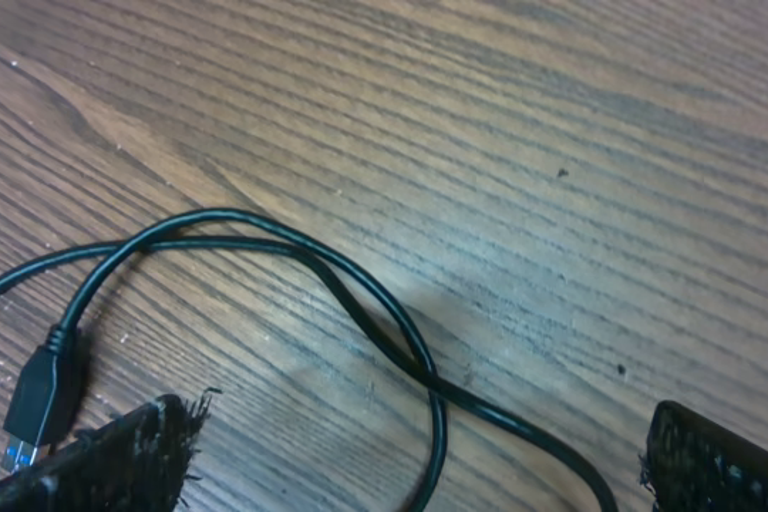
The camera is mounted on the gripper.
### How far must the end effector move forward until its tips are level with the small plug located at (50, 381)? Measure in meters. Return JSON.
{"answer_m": 0.039}

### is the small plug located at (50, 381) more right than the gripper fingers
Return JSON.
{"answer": false}

